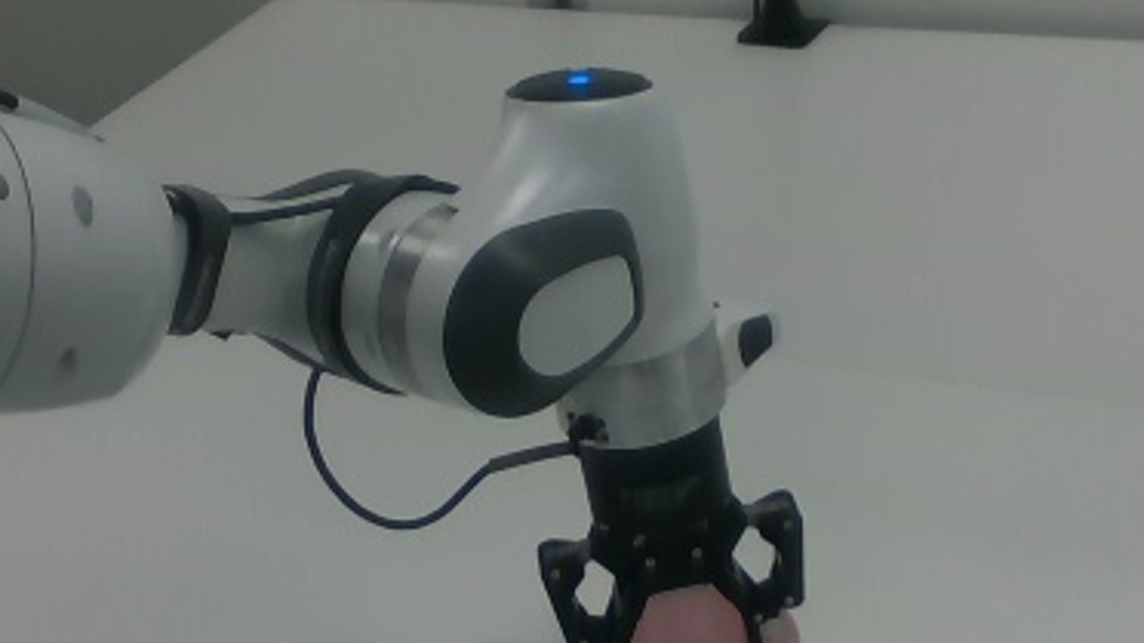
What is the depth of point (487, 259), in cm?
80.3
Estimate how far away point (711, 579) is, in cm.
98.0
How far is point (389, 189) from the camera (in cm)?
87.4
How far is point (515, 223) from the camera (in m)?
0.815
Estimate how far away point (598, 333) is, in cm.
83.4
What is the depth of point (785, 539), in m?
0.978
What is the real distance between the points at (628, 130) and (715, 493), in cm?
20.2
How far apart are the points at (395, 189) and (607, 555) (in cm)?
23.1
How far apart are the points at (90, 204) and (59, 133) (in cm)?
3.4
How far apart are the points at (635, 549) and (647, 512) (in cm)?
4.4
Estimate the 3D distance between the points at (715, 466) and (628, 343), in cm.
9.5
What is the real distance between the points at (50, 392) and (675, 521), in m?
0.373
